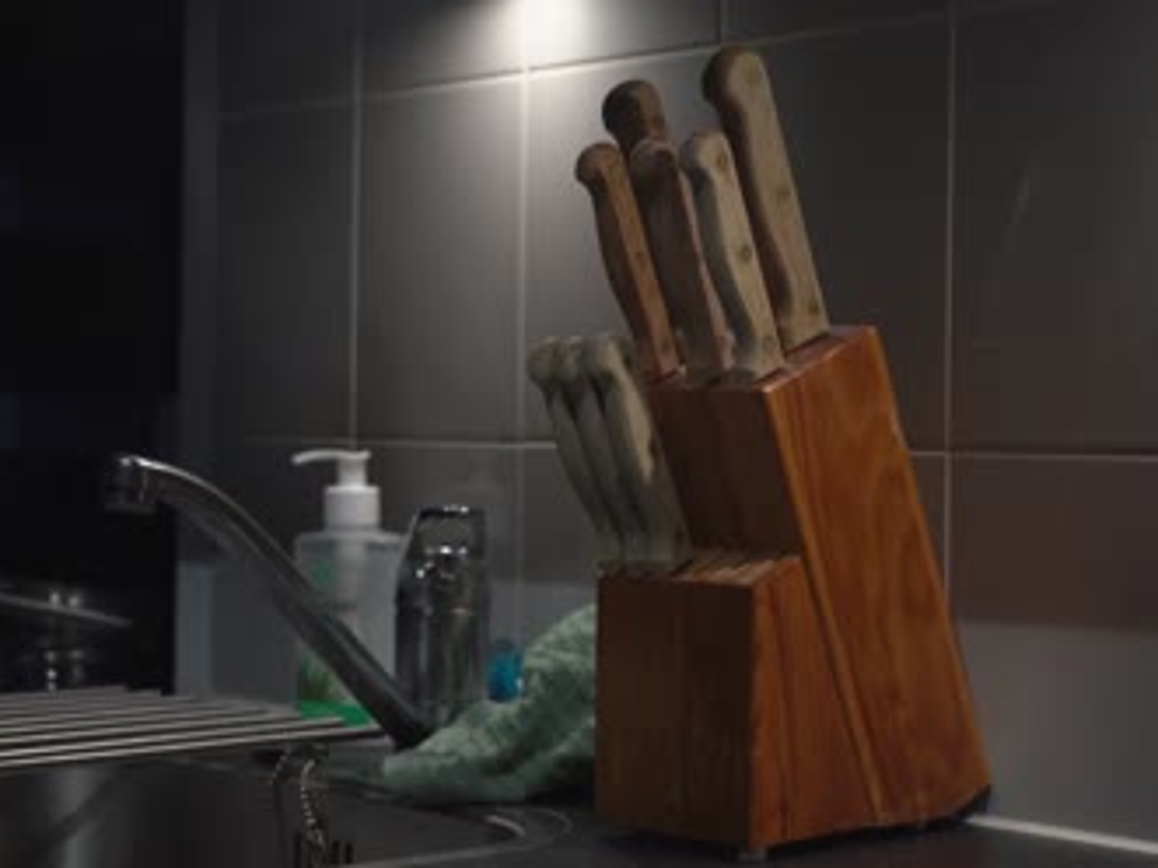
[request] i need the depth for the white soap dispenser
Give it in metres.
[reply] 1.80
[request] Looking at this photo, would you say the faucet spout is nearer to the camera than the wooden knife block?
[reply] No.
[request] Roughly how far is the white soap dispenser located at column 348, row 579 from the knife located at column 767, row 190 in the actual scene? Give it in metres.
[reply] 0.44
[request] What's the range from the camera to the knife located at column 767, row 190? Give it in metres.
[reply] 1.46
